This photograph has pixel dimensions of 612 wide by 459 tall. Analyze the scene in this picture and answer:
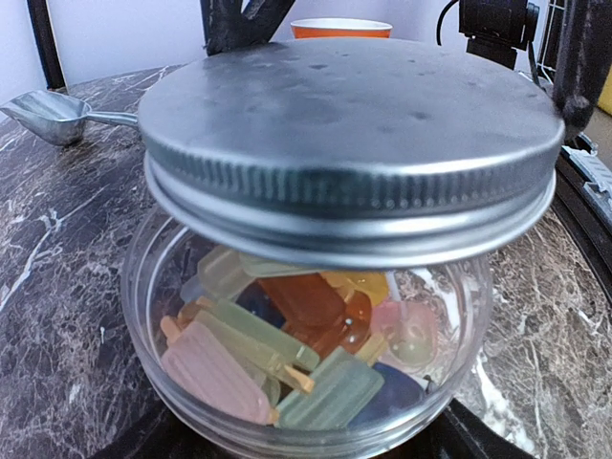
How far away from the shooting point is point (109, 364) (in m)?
0.110

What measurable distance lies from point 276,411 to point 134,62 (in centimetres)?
68.1

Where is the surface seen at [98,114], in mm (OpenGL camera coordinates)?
(-186, 109, -253)

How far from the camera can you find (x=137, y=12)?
469mm

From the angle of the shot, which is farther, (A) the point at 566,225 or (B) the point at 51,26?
(B) the point at 51,26

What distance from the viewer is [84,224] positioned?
0.174 m

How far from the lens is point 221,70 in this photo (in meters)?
0.063

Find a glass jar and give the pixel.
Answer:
(306,382)

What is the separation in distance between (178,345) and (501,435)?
0.111 meters

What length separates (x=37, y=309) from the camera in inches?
4.98

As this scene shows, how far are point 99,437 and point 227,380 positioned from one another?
7.4cm

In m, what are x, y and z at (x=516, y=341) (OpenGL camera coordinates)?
(0.093, -0.047, -0.112)

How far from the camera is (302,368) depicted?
0.069 meters

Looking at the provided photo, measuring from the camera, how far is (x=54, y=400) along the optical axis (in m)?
0.094

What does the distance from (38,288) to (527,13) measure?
46.1 centimetres

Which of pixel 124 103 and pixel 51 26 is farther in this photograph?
pixel 51 26

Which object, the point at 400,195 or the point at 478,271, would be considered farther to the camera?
the point at 478,271

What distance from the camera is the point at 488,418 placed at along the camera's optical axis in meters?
0.091

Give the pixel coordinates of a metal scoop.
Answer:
(57, 115)
